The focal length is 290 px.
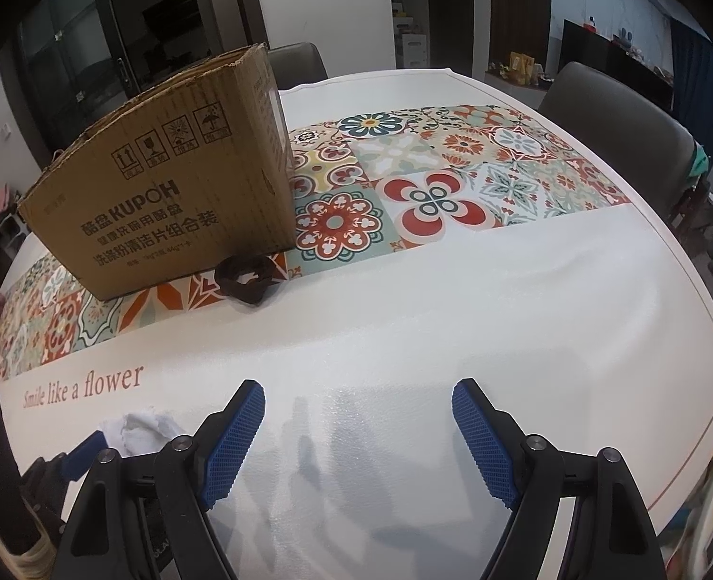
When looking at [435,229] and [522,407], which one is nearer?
[522,407]

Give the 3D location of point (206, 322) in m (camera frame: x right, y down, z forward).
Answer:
(-0.115, 0.023, 0.202)

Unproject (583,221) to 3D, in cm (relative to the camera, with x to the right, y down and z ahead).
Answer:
(23.2, -7.4, 22.8)

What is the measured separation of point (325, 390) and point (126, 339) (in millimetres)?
192

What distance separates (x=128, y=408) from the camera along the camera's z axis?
163 mm

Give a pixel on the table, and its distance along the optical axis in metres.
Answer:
[496, 308], 0.184 metres

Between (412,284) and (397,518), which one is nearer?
(397,518)

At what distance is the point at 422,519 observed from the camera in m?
0.116

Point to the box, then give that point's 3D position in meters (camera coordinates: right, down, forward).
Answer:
(172, 179), at (-0.117, -0.072, 0.152)

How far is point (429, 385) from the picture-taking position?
160 millimetres

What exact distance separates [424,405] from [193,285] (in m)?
0.205

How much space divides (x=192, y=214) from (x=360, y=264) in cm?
13.0

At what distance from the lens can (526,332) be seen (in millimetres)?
172

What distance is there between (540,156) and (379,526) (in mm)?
419

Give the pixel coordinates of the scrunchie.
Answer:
(249,277)

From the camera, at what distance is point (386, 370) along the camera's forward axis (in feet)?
0.554

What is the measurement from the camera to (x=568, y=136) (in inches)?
13.08

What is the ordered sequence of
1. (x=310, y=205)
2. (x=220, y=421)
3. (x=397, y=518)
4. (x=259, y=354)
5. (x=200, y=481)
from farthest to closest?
(x=310, y=205) > (x=259, y=354) > (x=397, y=518) > (x=220, y=421) > (x=200, y=481)

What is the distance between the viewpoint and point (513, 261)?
206 mm

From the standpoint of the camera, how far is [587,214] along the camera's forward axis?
234 mm
